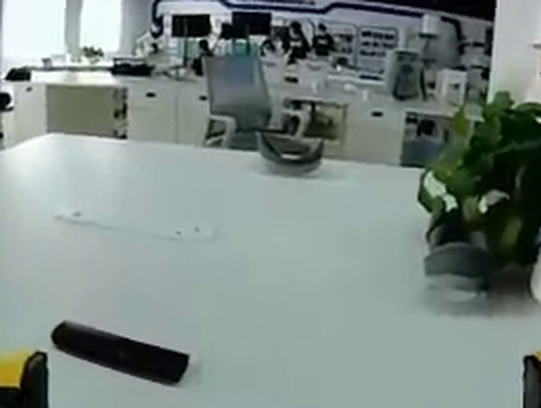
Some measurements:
Give me the range from the camera to the white worktop at (310, 329).
~18.8 inches
Give me the range from the camera to the flat pale strip at (132, 225).
~27.6 inches
Give me the range from the camera to the surface at (370, 209).
~33.6 inches
Give me the range from the camera to the leafy potted plant at (524, 175).
~19.3 inches
